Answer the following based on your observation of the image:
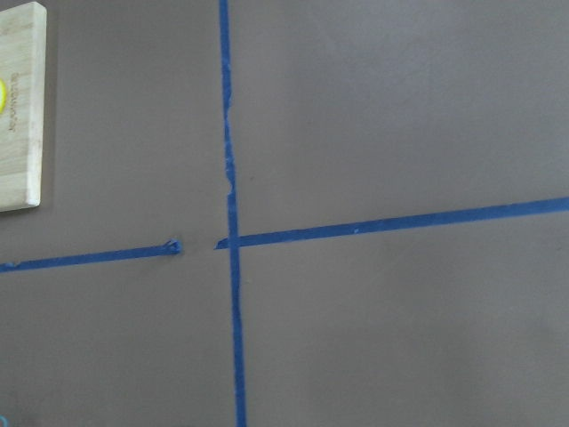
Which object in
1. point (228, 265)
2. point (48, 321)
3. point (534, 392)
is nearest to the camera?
point (534, 392)

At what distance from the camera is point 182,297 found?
391 mm

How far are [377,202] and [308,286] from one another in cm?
9.4

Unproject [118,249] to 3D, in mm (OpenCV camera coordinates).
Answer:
(-170, 38, 419)

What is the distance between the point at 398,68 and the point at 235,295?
249mm

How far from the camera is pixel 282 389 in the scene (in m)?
0.354

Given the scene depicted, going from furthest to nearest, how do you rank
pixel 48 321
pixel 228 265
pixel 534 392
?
pixel 48 321
pixel 228 265
pixel 534 392

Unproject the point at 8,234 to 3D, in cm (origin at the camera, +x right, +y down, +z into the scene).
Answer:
(-31.3, 2.5, 46.3)

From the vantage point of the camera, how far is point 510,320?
31.2cm

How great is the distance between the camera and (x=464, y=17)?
348mm

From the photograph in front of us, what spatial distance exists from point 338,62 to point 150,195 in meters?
0.223

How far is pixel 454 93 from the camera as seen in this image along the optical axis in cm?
34.3

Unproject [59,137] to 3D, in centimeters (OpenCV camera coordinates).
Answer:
(-25.3, -8.3, 45.9)

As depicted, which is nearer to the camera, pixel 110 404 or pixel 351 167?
pixel 351 167

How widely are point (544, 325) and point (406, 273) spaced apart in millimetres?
104

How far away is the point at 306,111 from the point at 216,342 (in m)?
0.227

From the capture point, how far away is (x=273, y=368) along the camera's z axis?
35.8cm

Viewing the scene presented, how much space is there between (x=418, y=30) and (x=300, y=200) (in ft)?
0.592

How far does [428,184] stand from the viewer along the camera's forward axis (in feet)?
1.116

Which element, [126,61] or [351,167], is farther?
[126,61]

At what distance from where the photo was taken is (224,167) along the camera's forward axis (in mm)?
395

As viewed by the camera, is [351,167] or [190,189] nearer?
[351,167]

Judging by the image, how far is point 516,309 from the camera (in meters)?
0.312
